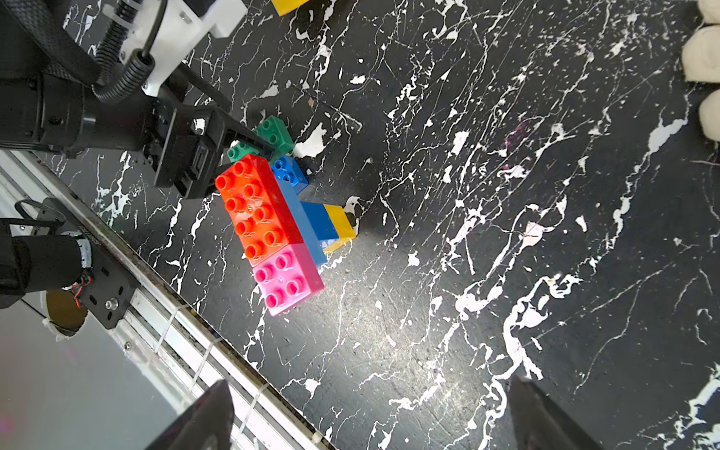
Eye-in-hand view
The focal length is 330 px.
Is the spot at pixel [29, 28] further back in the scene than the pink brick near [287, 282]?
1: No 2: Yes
1
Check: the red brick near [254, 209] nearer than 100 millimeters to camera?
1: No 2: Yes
1
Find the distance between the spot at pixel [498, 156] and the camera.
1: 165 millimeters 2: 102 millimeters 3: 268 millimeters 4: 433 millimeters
3
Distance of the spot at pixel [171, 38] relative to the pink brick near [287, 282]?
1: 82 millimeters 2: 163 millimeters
2
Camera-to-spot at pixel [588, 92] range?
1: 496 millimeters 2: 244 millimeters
2
